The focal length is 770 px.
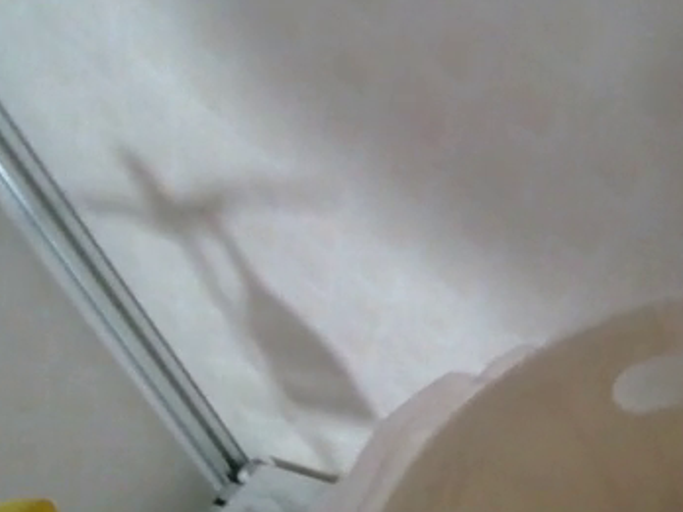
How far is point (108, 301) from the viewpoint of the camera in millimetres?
797

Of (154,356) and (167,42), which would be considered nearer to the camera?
(167,42)

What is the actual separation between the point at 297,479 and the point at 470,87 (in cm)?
54.0

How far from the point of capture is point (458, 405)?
30.5 centimetres

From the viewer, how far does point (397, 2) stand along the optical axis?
1.167 feet

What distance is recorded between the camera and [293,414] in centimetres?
74.2

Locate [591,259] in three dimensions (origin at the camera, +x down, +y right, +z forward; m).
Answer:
(0.002, 0.129, 0.386)

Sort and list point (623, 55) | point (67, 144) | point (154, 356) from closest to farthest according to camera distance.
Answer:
point (623, 55) < point (67, 144) < point (154, 356)

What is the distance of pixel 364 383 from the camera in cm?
61.5

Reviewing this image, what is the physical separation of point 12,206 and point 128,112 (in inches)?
9.23

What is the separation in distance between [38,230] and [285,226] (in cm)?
32.3

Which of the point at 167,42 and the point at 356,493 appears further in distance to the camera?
the point at 167,42

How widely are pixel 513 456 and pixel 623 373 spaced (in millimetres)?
59

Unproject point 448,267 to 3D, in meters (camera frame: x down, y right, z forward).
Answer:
(0.007, 0.065, 0.459)

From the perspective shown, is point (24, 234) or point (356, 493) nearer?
point (356, 493)

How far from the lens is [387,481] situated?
28.2 centimetres

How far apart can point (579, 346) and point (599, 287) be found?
9.1 cm

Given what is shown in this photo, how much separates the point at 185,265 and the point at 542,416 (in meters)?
0.42

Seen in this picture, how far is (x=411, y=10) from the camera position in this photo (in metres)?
0.35

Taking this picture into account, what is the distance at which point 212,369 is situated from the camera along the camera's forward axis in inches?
31.11

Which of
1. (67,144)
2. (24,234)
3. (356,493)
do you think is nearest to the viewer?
(356,493)

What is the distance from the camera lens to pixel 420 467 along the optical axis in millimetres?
292

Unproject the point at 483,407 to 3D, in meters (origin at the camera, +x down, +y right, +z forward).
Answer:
(0.061, 0.058, 0.308)
